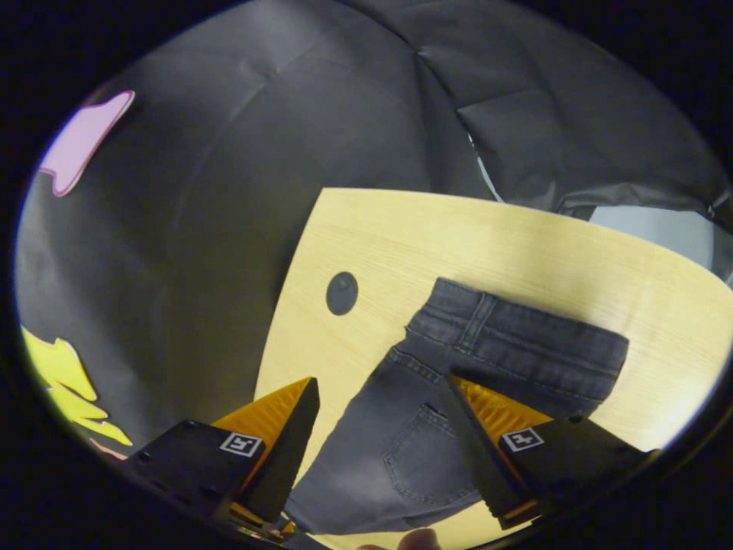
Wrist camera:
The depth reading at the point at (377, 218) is 29.3 centimeters.
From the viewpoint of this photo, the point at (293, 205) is 37.1 centimeters away.
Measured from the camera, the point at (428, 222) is 24.3 centimeters away.
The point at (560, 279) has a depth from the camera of 14.6 centimeters.
